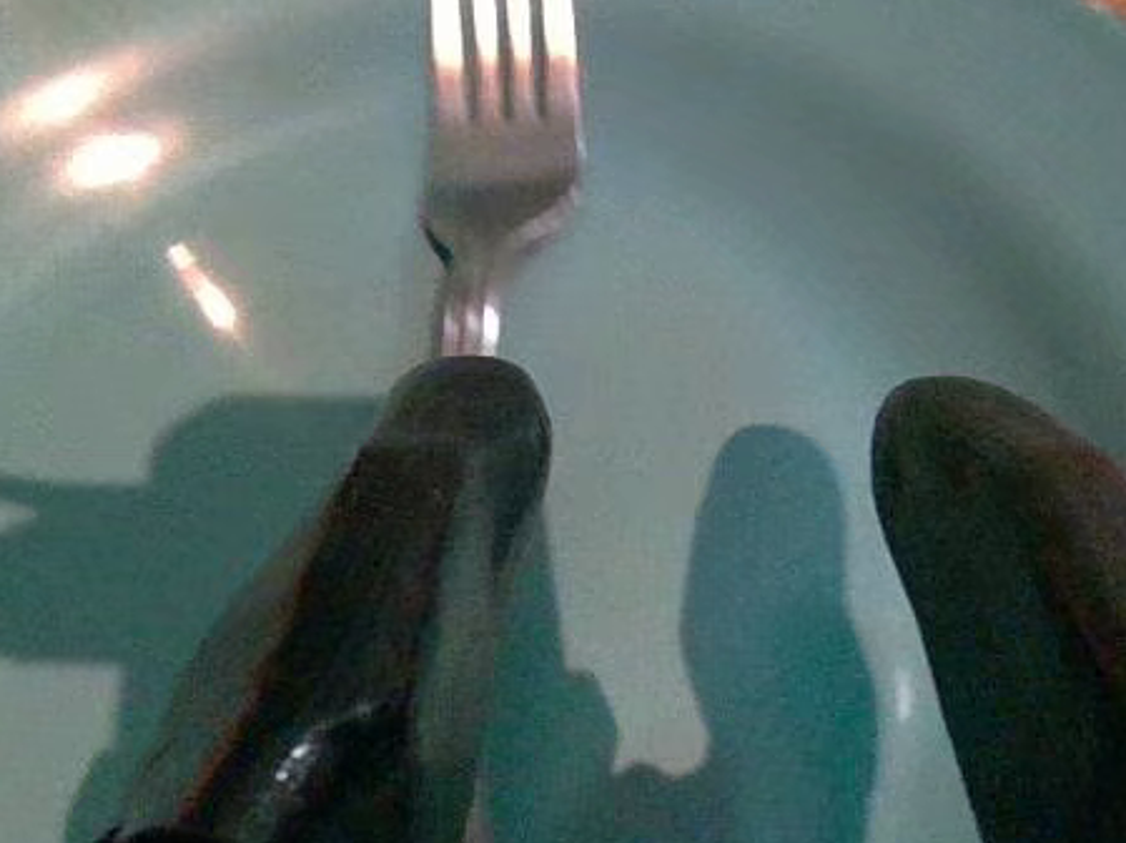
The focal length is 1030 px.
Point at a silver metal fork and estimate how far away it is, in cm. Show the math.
Position in the image: (505, 71)
Opposite edges: (432, 121), (580, 121)
Apparent size = 580 - 432 = 148 px
Actual size ≈ 2.2 cm
Distance = focal length × actual size / apparent size = 1030 × 2.2 / 148 = 15.3 cm
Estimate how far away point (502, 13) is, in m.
0.16
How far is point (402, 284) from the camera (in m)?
0.15
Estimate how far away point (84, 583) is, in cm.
12.8
